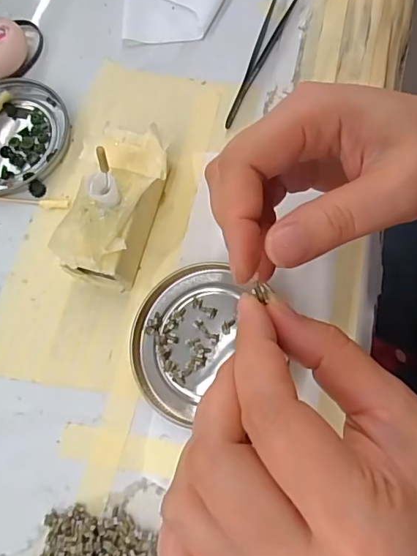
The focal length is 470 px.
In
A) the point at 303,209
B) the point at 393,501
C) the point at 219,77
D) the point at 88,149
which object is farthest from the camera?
the point at 219,77

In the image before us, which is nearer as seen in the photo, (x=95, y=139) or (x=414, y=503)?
(x=414, y=503)

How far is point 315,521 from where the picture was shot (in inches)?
5.28

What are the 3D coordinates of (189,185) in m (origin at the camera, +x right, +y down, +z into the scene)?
(-0.011, -0.056, 0.278)

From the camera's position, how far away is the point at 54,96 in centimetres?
30.2

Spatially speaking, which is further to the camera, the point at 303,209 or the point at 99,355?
the point at 99,355

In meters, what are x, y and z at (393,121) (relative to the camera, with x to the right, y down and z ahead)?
(0.071, -0.060, 0.168)

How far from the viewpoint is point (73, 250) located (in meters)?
0.238

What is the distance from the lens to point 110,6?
314 mm

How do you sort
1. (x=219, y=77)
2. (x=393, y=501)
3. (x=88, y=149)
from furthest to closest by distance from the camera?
1. (x=219, y=77)
2. (x=88, y=149)
3. (x=393, y=501)

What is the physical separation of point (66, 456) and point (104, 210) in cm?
12.2

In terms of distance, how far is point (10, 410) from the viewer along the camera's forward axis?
0.267 meters

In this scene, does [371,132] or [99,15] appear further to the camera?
[99,15]

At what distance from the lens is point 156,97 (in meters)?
0.298

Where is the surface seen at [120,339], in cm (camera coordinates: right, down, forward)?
(-4.5, 3.0, 26.6)

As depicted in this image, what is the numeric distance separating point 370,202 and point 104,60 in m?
0.227

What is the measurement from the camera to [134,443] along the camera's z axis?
0.841 ft

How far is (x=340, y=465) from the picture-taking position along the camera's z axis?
0.135m

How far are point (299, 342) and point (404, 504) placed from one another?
5.3 cm

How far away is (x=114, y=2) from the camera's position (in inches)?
12.32

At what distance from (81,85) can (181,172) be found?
0.095 metres

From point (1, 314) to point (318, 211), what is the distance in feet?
0.641

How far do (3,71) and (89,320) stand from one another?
172 mm
